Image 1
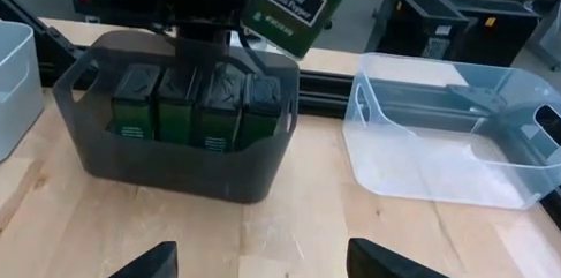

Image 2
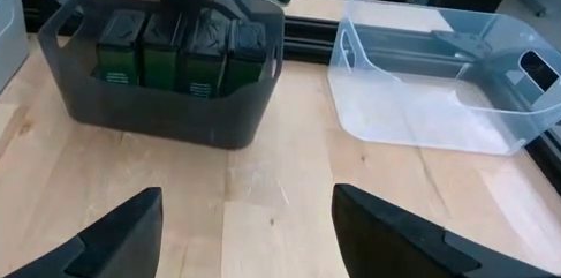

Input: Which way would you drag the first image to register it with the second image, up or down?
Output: Up
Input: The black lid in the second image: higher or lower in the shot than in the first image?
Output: Higher
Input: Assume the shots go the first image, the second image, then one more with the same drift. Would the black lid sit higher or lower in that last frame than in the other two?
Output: Higher
